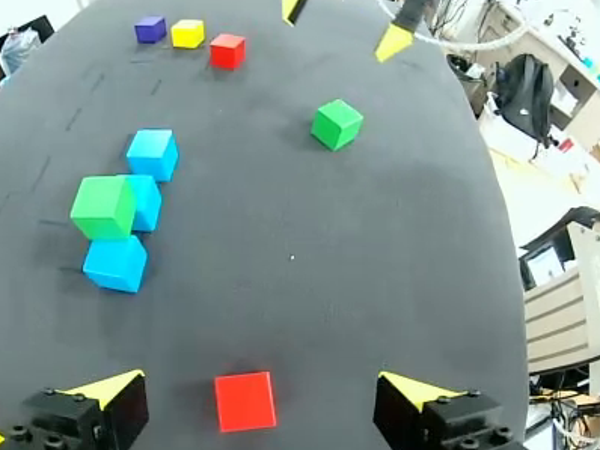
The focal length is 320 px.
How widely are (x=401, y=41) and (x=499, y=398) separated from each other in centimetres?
30.0

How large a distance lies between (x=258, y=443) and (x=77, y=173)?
259 millimetres

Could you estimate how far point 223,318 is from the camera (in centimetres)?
19.0

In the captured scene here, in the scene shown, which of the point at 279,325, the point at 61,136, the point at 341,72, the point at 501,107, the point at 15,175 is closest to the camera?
the point at 279,325

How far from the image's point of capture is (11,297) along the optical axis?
16.4 cm

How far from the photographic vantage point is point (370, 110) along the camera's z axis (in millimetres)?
319

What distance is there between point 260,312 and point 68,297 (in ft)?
0.456

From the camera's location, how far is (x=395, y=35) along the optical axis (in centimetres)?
23.0

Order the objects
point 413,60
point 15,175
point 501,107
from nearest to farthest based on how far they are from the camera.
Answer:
point 15,175
point 413,60
point 501,107

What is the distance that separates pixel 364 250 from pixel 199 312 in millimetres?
125

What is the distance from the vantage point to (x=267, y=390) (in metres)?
0.148

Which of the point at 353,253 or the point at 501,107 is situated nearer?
the point at 353,253

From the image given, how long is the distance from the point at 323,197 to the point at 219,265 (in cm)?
9.7

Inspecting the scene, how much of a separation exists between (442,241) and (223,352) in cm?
19.3

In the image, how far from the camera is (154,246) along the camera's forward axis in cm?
20.7

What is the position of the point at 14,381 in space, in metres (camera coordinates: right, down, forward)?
(-0.200, 0.106, 0.134)

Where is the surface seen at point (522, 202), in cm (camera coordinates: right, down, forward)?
(119.8, -15.7, 139.8)

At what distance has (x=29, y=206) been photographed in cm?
20.4

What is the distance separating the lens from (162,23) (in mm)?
337

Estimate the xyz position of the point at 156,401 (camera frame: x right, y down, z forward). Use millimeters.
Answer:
(-86, 106, 156)

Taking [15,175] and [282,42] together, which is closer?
[15,175]

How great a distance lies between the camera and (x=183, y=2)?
434 millimetres

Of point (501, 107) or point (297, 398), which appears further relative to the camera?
point (501, 107)
